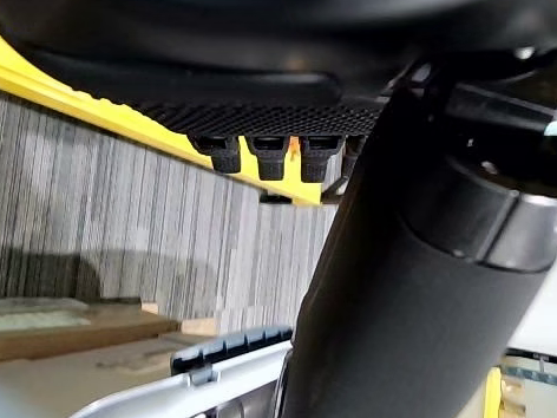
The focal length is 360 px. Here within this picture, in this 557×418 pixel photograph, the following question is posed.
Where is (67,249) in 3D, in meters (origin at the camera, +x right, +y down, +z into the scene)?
(-0.354, 0.069, 0.618)

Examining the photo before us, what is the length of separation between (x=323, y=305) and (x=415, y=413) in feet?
0.09

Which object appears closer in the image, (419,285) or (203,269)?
(419,285)

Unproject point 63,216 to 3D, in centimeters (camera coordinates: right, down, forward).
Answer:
(-35.8, 1.4, 61.1)

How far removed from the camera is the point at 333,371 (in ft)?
0.22

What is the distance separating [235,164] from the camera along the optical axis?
150mm

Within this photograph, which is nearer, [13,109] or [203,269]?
[13,109]

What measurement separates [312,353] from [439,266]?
0.103 ft

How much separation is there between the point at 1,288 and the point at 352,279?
2.131 ft

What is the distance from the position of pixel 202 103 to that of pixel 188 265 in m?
0.80

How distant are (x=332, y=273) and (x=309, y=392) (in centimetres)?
2.6

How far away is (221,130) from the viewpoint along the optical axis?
0.321 feet

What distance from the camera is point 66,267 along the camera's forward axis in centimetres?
61.6

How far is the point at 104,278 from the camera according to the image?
66.5 cm

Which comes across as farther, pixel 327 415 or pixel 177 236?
pixel 177 236

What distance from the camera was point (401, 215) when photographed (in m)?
0.05

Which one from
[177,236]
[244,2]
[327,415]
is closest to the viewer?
[244,2]

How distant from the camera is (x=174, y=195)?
78.8cm

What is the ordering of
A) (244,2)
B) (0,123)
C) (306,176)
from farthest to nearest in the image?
(0,123) > (306,176) > (244,2)

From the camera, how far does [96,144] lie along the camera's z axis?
653 mm

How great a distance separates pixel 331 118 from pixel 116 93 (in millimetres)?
46

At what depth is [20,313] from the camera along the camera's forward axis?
0.51 metres

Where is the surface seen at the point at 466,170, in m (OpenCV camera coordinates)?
(0.026, -0.005, 0.048)
